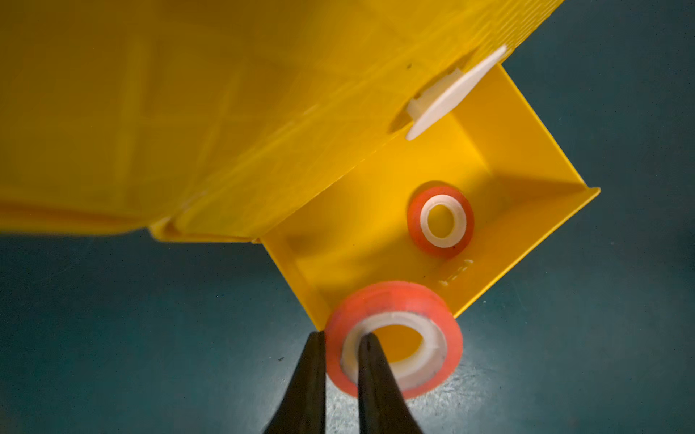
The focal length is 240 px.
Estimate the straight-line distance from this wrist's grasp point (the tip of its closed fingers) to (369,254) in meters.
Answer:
0.092

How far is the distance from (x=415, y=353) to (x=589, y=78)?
0.287m

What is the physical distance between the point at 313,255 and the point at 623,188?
0.274 metres

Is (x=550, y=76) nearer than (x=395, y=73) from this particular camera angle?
No

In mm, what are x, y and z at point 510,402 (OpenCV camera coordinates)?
(126, 136, 183)

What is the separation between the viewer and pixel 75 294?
0.562 ft

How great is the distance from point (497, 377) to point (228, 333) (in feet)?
0.669

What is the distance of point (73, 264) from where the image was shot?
0.174 meters

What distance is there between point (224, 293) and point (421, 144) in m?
0.185

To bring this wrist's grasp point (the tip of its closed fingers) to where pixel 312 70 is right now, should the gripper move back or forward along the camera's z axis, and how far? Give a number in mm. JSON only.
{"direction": "back", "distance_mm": 53}

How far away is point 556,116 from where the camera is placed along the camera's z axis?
21.6cm

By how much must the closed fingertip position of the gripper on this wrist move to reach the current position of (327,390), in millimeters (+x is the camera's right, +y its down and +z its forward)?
(-12, 69, 77)

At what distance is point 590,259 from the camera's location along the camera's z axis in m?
0.202

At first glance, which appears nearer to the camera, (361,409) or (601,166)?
(361,409)

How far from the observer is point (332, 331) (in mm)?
88

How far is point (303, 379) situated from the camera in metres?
0.069

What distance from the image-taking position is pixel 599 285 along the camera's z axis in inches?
7.86

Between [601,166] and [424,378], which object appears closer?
[424,378]

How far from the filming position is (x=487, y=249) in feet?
0.526

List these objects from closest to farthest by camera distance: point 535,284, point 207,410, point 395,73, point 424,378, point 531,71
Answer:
1. point 395,73
2. point 424,378
3. point 207,410
4. point 535,284
5. point 531,71

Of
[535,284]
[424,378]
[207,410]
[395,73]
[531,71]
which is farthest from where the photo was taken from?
[531,71]

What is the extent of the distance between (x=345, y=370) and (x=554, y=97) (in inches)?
10.78

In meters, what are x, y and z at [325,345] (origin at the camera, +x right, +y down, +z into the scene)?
(-0.007, 0.044, 0.085)

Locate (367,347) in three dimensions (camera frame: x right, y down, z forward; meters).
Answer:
(0.008, 0.044, 0.083)

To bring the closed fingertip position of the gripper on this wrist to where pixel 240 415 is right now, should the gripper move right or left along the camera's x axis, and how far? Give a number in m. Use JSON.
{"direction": "left", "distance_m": 0.072}

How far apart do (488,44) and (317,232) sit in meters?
0.138

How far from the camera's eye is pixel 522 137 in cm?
16.1
